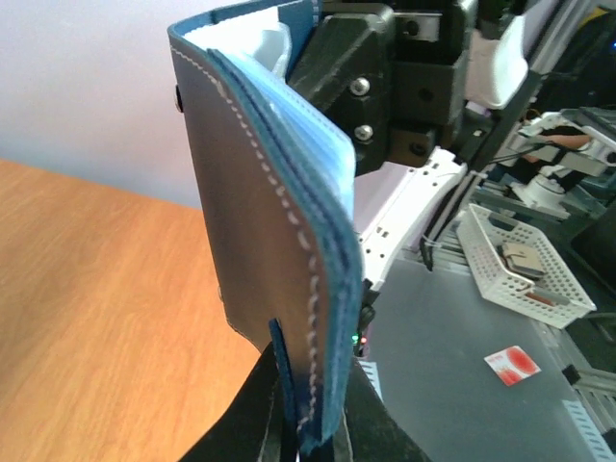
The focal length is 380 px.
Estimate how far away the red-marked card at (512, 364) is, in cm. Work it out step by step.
Real span ≈ 5.6 cm
Edge pixels: (505, 349), (520, 380)
Span in the image = √((520 - 505)² + (380 - 349)²) = 34 px
Distance from the camera = focal length × real span / span in the image = 380 × 5.6 / 34 = 62.6 cm
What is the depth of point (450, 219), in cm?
81.5
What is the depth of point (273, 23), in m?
0.12
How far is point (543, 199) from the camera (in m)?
1.25
